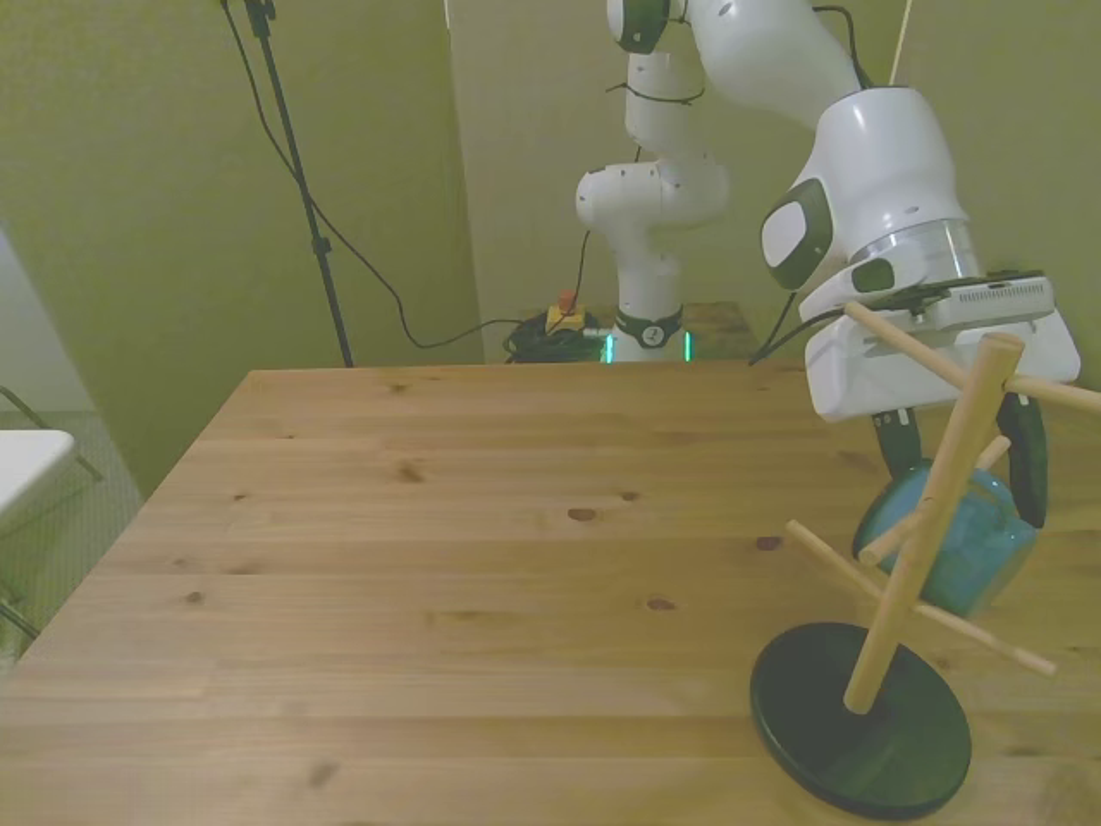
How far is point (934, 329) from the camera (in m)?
0.494
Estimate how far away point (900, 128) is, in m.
0.498
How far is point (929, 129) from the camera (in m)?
0.499
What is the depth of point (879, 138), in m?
0.501
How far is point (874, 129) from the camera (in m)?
0.504
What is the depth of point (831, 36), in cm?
64.8
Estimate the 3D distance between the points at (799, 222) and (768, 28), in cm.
21.1
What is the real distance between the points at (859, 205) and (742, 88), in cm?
23.5
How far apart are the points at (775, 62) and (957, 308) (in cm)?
31.4
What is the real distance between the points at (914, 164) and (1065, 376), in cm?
19.1
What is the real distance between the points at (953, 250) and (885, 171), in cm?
7.7
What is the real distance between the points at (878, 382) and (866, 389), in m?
0.011
